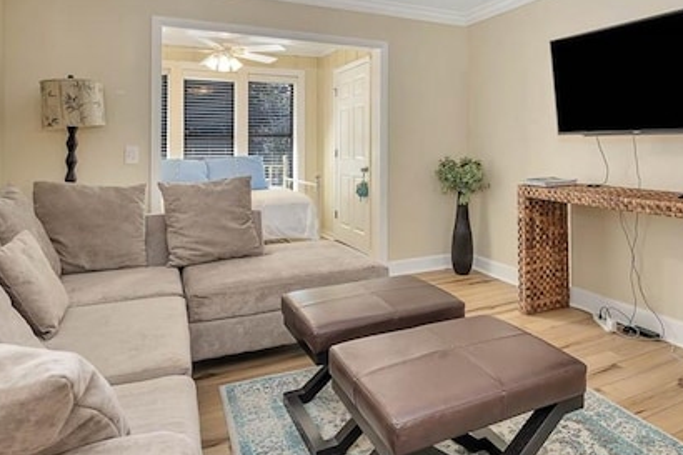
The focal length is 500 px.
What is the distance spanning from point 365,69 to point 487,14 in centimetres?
134

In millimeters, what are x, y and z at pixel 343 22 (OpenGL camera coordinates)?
(28, 1764, -4146)

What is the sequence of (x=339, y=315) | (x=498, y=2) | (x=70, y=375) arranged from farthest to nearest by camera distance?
(x=498, y=2) > (x=339, y=315) > (x=70, y=375)

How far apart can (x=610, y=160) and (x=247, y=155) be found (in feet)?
14.6

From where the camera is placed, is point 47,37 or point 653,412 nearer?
point 653,412

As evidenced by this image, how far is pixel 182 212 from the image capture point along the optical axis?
316 cm

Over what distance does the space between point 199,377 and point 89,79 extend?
7.24 ft

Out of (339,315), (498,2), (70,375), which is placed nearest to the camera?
(70,375)

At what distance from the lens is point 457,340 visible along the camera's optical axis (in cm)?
174

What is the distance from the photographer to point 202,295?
2665 mm

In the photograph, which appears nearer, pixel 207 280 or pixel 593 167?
pixel 207 280

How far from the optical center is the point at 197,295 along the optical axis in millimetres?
2665

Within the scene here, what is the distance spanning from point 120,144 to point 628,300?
3678mm

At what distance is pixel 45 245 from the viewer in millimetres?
2709

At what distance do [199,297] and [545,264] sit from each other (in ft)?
7.69

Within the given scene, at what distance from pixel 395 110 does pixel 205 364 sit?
2.68 metres

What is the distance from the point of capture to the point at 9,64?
11.0 feet

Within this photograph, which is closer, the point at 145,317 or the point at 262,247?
the point at 145,317

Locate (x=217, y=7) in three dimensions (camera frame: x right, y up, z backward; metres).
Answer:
(-0.94, 1.68, -3.76)

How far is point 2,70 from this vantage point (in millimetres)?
3331

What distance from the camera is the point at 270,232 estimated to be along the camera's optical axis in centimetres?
468

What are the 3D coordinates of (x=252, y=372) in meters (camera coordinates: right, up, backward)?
(-0.46, -0.76, -2.76)

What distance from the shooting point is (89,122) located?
3232 mm
